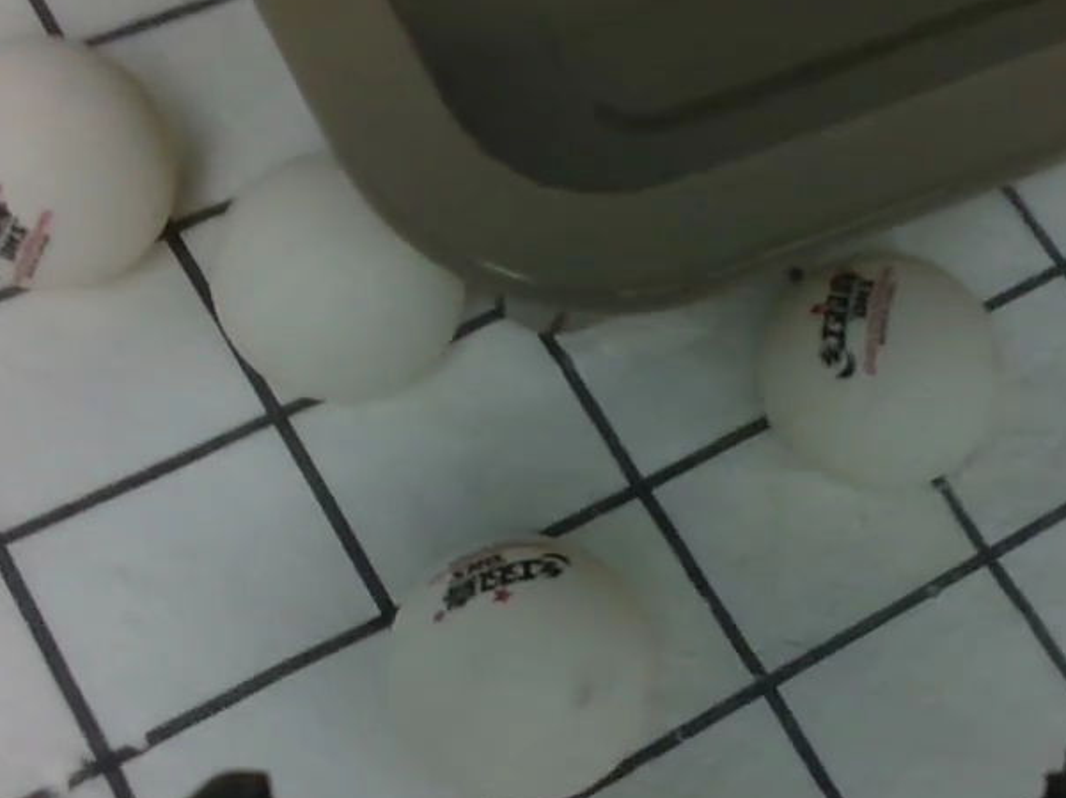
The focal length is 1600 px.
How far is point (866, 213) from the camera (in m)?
0.199
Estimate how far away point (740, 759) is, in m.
0.259
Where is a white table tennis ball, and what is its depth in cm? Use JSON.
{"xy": [43, 142], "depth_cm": 24.2}
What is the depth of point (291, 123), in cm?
29.0
